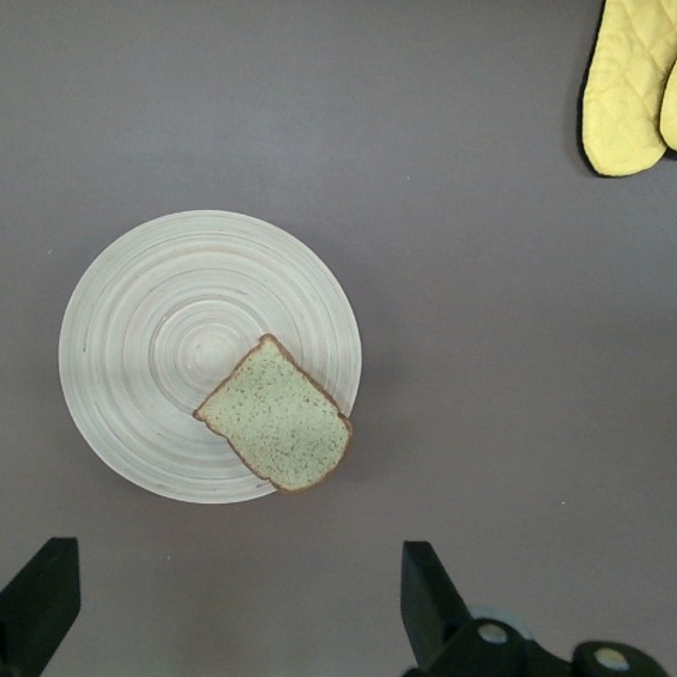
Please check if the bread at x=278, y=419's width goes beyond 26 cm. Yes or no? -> No
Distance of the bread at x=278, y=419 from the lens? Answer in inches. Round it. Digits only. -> 22
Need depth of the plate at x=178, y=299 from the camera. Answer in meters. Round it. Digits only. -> 0.56
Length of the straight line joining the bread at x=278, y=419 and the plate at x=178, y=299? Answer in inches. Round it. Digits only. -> 6
